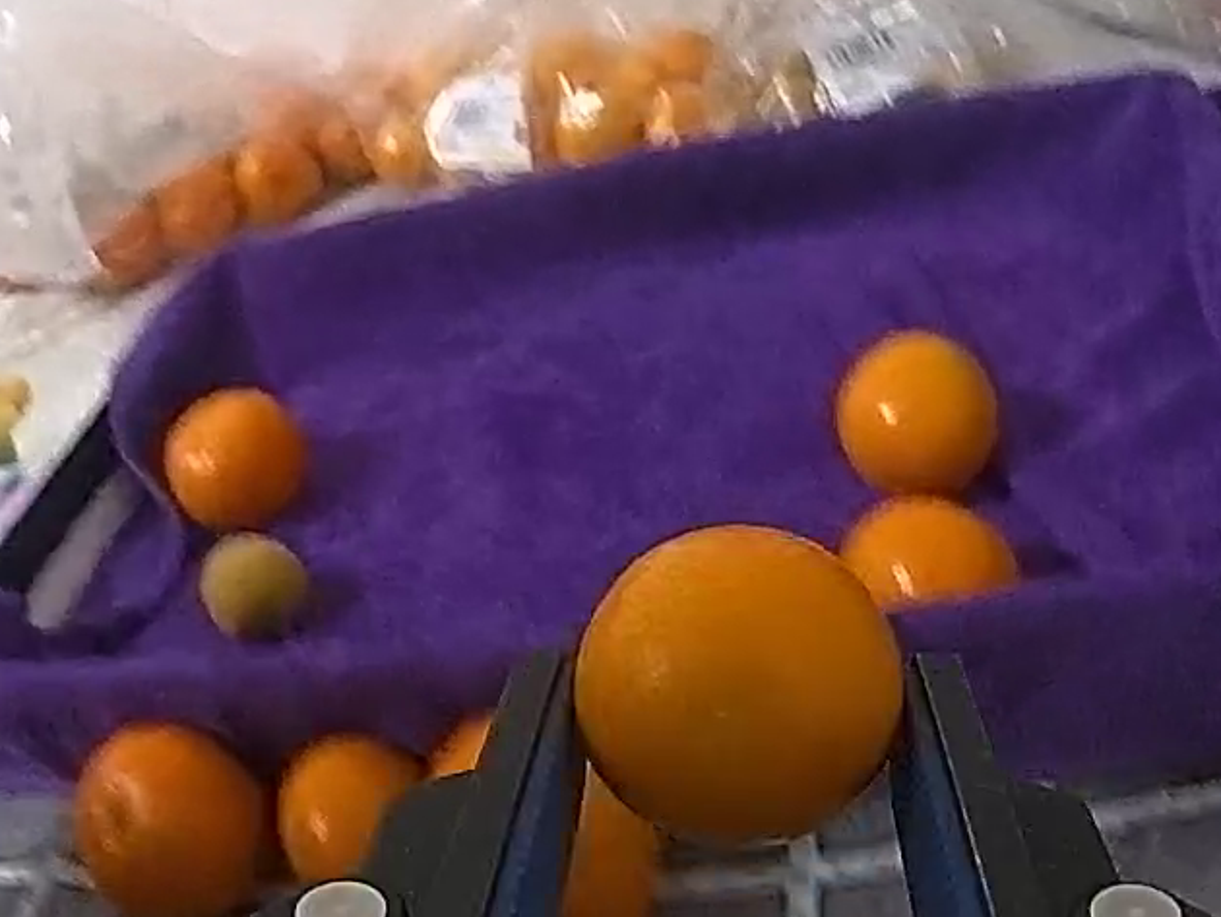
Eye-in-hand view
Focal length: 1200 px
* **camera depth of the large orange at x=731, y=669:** 10.1 cm
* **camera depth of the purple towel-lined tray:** 33.3 cm
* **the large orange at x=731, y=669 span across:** 3.0 cm
